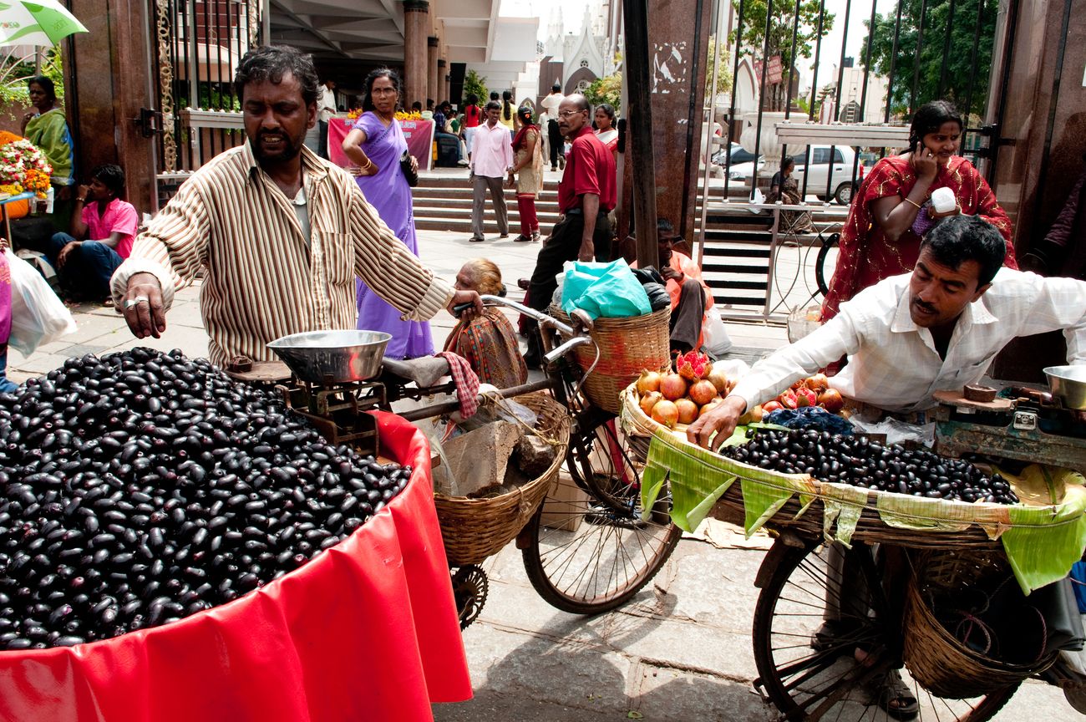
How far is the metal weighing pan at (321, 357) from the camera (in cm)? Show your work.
Edges: (267, 348), (389, 341)
Real span ≈ 28.2 cm
Span in the image = √((389 − 267)² + (348 − 341)²) = 122 px
Focal length ≈ 820 px
Depth = focal length × real span ÷ span in the image = 820 × 28.2 ÷ 122 = 189.5 cm
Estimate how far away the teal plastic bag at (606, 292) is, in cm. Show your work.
Edges: (560, 305), (650, 301)
Real span ≈ 31.2 cm
Span in the image = √((650 − 560)² + (305 − 301)²) = 90 px
Depth = focal length × real span ÷ span in the image = 820 × 31.2 ÷ 90 = 284.3 cm
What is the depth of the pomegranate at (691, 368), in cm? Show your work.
Edges: (675, 366), (711, 366)
Real span ≈ 11.9 cm
Span in the image = 711 − 675 = 36 px
Depth = focal length × real span ÷ span in the image = 820 × 11.9 ÷ 36 = 271.1 cm
